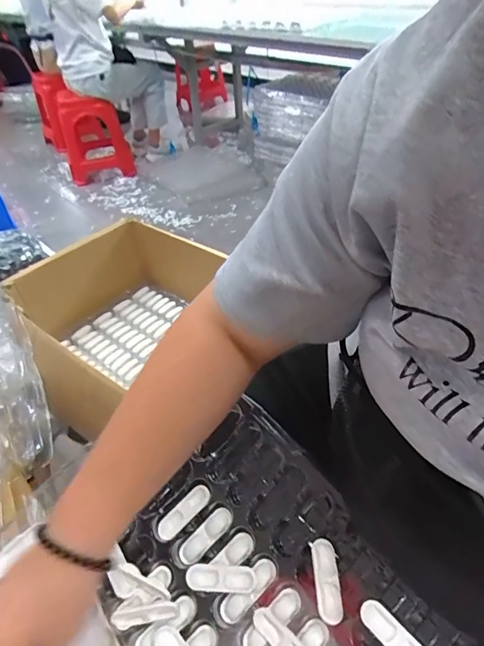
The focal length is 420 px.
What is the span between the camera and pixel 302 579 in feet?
1.239

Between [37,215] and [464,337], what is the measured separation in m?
2.364

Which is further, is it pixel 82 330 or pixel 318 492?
pixel 82 330

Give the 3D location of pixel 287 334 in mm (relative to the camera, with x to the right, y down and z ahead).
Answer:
(38, 10, 348)

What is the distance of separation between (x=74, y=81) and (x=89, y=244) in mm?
1459

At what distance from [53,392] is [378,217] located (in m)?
0.869

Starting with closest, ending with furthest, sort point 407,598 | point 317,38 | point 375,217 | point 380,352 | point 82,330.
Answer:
point 375,217, point 380,352, point 407,598, point 82,330, point 317,38

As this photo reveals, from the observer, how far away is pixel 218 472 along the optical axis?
1.434ft

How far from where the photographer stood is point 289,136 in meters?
2.052

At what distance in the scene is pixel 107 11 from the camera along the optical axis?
1946 mm

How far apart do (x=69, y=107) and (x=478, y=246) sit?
2.460m

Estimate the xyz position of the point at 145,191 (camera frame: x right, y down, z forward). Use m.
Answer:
(-0.533, -0.729, 2.330)

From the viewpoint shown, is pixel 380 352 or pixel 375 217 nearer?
pixel 375 217

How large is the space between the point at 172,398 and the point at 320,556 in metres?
0.192

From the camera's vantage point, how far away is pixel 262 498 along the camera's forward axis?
1.379 ft

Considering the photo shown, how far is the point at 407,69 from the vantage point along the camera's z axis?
8.65 inches

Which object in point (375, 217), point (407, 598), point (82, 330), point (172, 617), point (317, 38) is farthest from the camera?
point (317, 38)

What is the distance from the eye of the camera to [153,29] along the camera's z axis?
2.083 m

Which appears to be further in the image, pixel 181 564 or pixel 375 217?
pixel 181 564

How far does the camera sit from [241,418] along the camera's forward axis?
0.452 meters

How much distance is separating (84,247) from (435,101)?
44.28 inches

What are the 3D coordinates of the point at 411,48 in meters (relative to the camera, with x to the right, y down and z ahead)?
(0.089, -0.144, 0.221)

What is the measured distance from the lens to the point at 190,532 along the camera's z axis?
422 mm
